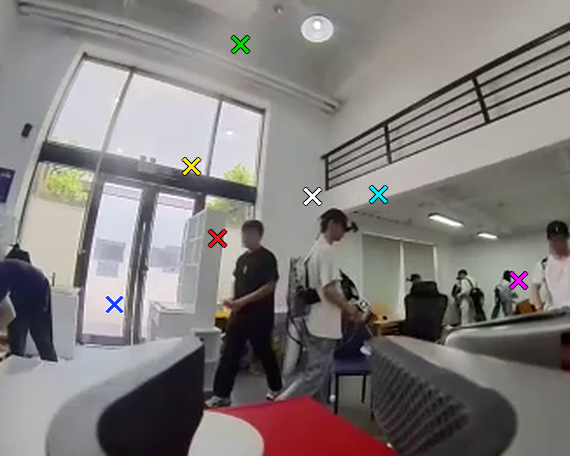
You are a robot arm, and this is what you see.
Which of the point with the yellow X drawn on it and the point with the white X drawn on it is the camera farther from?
the point with the white X drawn on it
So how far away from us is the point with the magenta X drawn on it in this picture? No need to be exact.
about 4.3 m
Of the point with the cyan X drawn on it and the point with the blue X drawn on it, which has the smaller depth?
the point with the blue X drawn on it
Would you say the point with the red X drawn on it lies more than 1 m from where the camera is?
yes
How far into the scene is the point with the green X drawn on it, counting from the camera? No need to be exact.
about 3.8 m
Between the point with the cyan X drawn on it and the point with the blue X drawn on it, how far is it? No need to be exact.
about 3.9 m
